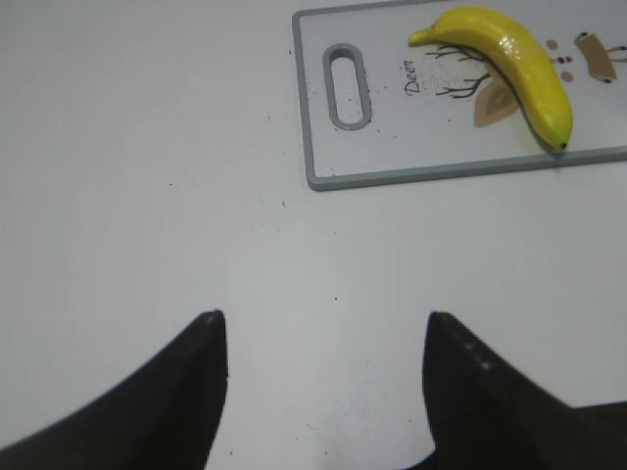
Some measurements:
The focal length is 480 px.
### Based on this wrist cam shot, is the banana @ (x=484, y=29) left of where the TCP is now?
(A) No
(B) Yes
A

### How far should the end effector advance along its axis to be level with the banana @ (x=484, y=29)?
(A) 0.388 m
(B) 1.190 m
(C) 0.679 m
A

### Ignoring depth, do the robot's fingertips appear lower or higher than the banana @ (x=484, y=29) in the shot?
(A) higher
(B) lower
B

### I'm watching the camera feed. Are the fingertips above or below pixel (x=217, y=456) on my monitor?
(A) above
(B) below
A

